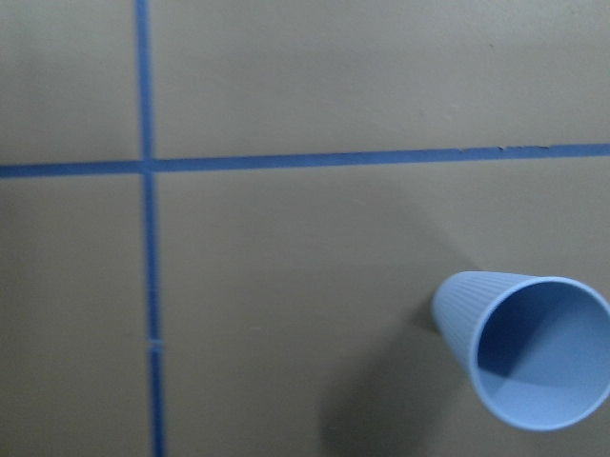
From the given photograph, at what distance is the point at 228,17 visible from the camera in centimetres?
30.3

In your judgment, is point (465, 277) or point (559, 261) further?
point (559, 261)

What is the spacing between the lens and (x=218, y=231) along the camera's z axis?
0.312 metres

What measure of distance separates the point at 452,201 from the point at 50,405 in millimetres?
322

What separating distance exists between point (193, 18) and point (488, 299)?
260 mm

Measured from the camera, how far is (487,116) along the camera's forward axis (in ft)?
1.029

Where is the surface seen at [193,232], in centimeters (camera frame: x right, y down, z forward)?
(-7.9, 0.1, 31.1)

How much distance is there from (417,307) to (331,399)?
92 mm

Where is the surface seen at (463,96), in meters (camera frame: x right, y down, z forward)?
(0.111, -0.095, 0.312)

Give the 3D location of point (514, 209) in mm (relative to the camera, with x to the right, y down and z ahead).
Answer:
(150, -15, 318)

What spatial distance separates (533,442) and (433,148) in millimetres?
231

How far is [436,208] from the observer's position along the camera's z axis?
1.037 feet

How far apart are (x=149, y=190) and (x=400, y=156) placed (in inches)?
7.00

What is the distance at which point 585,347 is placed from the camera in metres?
0.243

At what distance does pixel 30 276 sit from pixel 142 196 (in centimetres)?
9.6

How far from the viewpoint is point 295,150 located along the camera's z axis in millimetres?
310

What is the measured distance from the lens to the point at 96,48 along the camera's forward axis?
0.301m

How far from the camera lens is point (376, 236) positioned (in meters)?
0.316

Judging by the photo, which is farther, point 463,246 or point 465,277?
point 463,246

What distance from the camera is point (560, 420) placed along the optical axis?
8.71 inches
